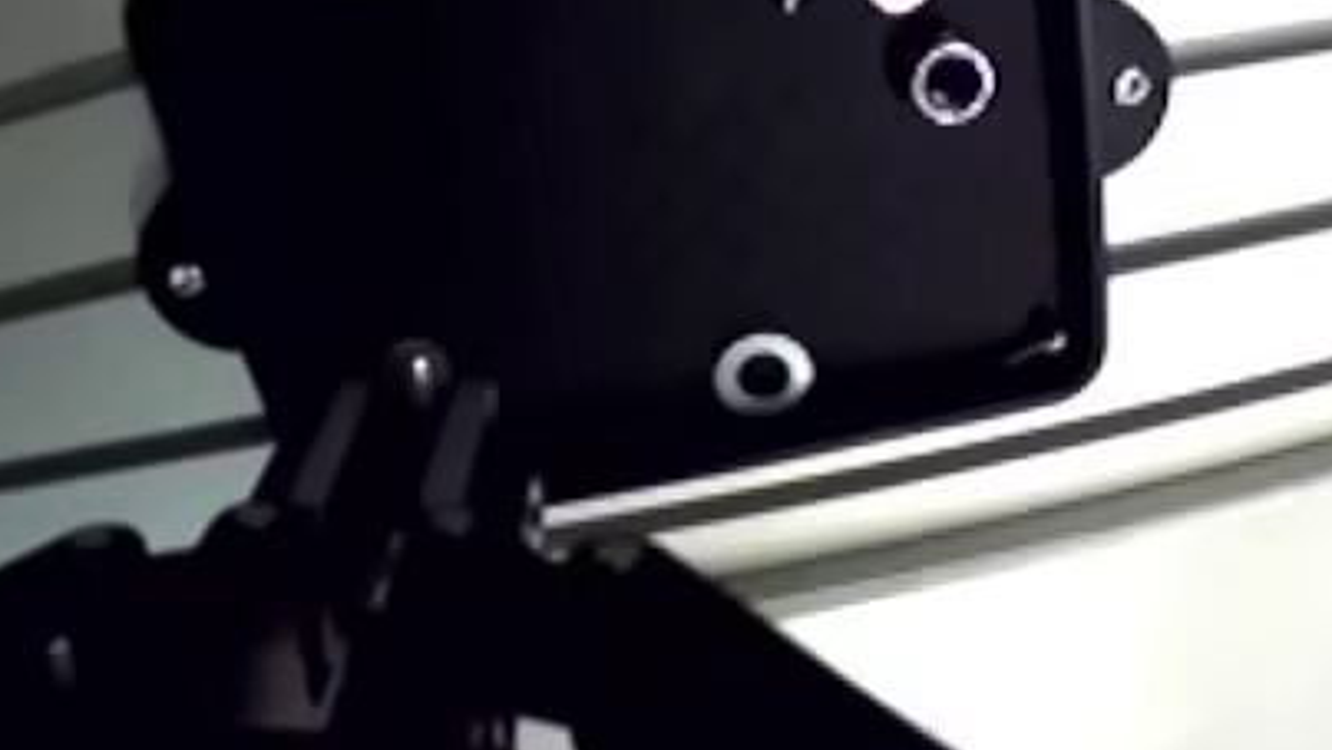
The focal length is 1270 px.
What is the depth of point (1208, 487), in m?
0.334
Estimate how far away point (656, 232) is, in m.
0.289
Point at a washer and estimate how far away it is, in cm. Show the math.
Position in the image: (761, 371)
Edges: (715, 375), (814, 375)
Size in pixels = 814 − 715 = 99 px
Physical size ≈ 2.4 cm
Depth = focal length × physical size ÷ size in pixels = 1270 × 2.4 ÷ 99 = 30.8 cm
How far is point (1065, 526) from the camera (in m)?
0.336
